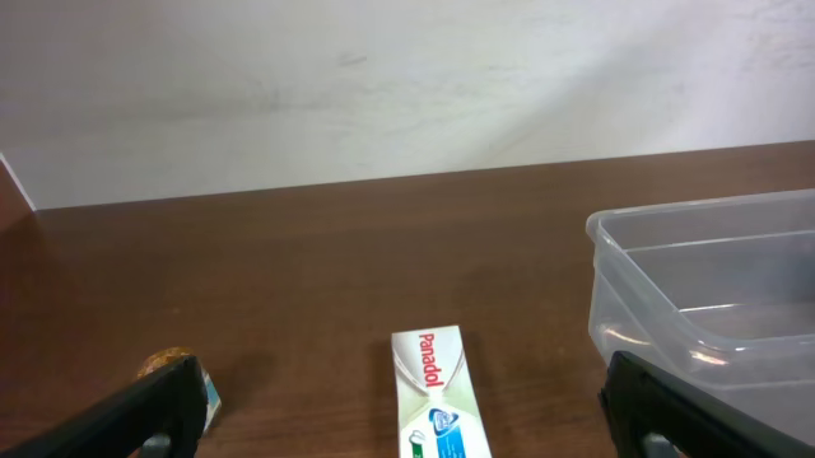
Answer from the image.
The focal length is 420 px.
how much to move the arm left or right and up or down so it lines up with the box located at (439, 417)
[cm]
1.9 to the right, 13.1 down
